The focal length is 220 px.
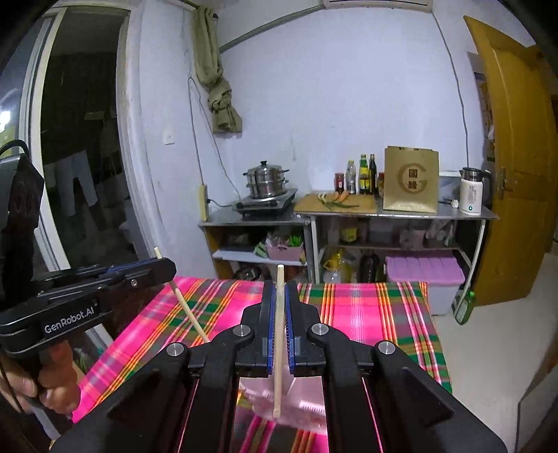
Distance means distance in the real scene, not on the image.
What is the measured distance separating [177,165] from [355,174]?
3.702 ft

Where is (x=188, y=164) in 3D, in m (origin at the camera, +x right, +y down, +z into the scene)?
(-0.557, -0.434, 1.218)

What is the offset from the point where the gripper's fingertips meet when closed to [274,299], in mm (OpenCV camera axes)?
(-3, -4, -27)

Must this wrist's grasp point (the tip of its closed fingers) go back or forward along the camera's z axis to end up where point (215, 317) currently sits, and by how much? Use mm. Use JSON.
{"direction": "forward", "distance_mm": 376}

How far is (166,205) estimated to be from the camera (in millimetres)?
1102

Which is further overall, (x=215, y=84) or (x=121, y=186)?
(x=121, y=186)

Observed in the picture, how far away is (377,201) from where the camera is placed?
1.108 m

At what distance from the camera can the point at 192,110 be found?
1.174 metres

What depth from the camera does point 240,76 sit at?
4.264ft

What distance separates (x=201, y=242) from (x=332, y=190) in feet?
3.181

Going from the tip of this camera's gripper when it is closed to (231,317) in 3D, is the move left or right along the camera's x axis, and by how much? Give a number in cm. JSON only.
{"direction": "left", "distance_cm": 11.7}

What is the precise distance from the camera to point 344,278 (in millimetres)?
1448

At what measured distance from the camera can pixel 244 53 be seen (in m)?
1.201

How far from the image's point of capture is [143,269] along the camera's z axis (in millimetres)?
127

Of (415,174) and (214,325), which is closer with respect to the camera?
(214,325)

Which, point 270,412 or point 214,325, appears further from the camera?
point 214,325

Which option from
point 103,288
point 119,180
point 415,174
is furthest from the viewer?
point 119,180

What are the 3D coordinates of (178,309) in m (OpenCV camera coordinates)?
(-0.282, 0.217, 0.540)

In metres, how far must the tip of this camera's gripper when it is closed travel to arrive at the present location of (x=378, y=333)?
0.372

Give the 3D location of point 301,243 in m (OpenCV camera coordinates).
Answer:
(0.138, 0.053, 1.217)

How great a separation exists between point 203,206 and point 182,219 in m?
0.177

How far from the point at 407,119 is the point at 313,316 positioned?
58.96 inches

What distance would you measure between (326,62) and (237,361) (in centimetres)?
161.3

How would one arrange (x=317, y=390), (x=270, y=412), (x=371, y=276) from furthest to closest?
1. (x=371, y=276)
2. (x=270, y=412)
3. (x=317, y=390)

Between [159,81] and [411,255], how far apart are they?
6.316 ft

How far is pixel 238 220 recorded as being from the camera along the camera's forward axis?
1262 mm

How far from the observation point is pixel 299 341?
74mm
